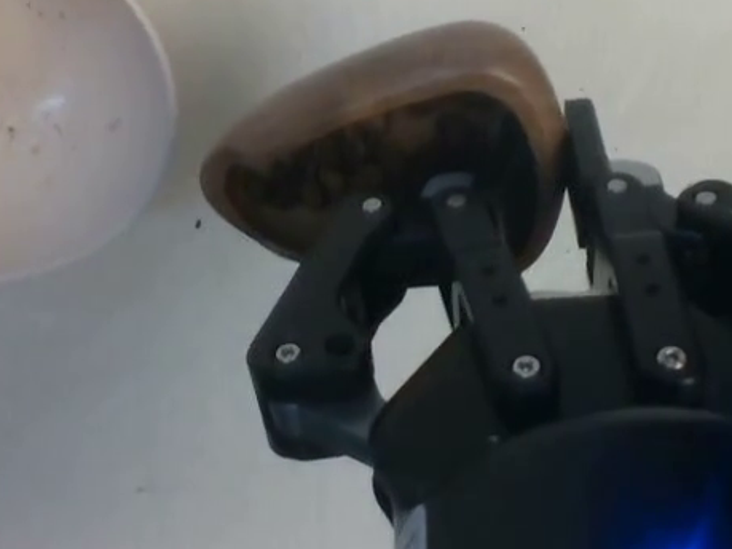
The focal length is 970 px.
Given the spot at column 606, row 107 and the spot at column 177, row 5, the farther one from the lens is the spot at column 606, row 107.
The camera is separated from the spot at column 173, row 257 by 16.0 in.
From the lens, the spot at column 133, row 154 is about 13.2 in away.
